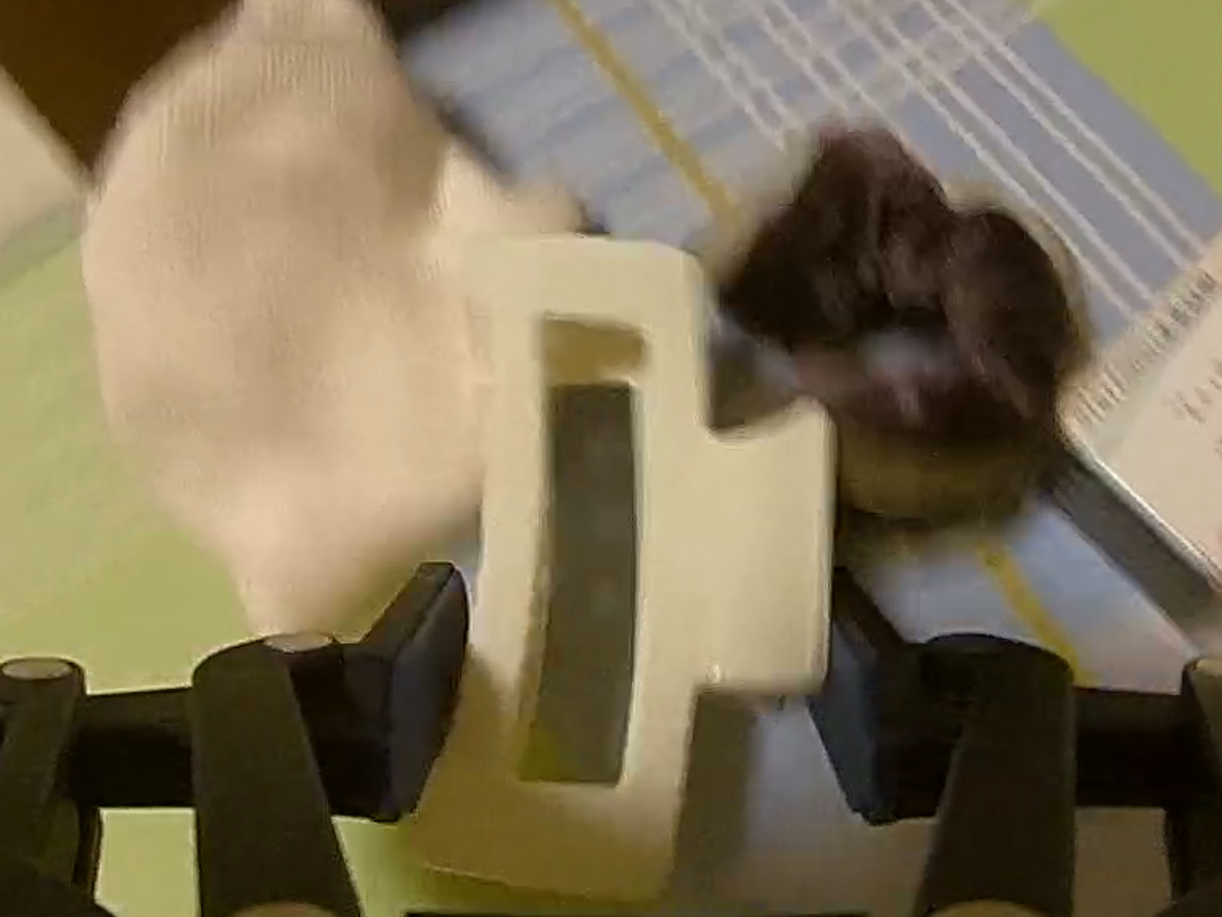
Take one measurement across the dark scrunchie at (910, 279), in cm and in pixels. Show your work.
Real size ≈ 5.1 cm
Edges: (766, 212), (1056, 426)
Apparent size = √((1056 − 766)² + (426 − 212)²) = 360 px
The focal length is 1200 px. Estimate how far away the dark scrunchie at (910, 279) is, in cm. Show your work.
Distance = focal length × real size ÷ apparent size = 1200 × 5.1 ÷ 360 = 17.0 cm
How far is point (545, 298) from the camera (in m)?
0.152
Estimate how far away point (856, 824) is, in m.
0.159
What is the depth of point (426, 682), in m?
0.120
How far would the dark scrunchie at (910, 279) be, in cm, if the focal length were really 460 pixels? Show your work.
Distance = focal length × real size ÷ apparent size = 460 × 5.1 ÷ 360 = 6.5 cm
